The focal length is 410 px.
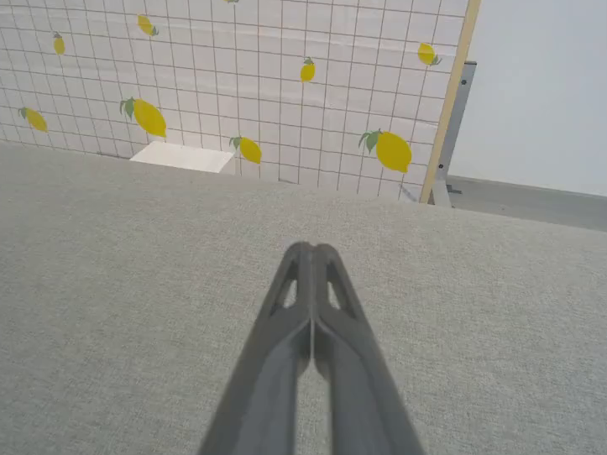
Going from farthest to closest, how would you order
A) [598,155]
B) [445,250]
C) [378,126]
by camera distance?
[598,155], [378,126], [445,250]

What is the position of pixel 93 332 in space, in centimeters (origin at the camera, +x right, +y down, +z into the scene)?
(-13.1, 6.6, 25.4)

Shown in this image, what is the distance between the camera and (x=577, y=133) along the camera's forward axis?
904mm

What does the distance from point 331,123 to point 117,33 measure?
47.6cm

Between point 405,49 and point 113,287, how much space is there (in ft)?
2.12

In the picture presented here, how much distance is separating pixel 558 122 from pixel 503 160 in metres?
0.14

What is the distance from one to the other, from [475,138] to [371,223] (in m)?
0.70

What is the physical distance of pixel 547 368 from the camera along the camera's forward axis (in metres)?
0.27

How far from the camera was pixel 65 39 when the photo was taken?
84.7 cm

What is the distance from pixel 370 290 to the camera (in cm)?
30.7

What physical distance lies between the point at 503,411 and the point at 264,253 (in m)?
0.19

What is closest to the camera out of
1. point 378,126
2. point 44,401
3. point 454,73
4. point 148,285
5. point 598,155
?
point 44,401

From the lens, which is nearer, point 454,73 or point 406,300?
point 406,300

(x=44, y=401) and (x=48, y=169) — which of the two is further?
(x=48, y=169)

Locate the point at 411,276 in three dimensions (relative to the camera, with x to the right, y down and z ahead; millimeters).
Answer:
(84, 39, 324)

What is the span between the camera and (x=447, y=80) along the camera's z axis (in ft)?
2.42

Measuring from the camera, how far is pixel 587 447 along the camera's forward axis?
0.23 metres

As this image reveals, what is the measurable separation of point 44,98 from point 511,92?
1065mm

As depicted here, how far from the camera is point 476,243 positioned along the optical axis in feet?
1.20

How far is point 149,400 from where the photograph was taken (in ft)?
0.74

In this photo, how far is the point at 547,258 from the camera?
1.179 ft

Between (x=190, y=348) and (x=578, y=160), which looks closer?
(x=190, y=348)

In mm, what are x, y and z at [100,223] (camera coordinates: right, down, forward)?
(-173, -3, 345)
